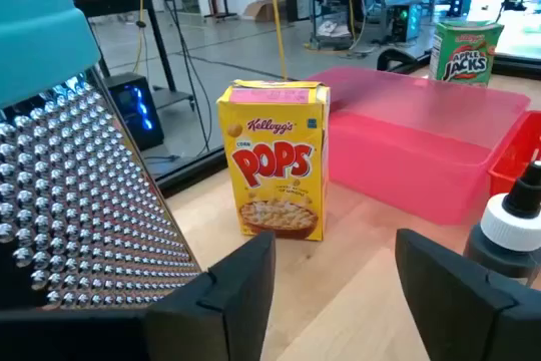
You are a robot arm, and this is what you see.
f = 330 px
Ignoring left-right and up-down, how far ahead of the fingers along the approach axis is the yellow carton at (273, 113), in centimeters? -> 12.7 cm.
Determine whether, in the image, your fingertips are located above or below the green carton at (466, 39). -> Below.
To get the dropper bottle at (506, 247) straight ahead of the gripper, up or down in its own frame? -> Down.
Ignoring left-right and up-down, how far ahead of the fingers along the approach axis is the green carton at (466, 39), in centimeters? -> 33.7 cm.
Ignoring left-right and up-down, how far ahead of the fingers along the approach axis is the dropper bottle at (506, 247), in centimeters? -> 3.8 cm.
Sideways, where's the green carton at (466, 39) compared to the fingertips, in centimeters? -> 19.0 cm to the right.
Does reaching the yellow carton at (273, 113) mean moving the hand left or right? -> Left.
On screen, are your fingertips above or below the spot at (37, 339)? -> Above.
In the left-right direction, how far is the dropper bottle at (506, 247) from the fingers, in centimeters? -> 8.7 cm to the right.
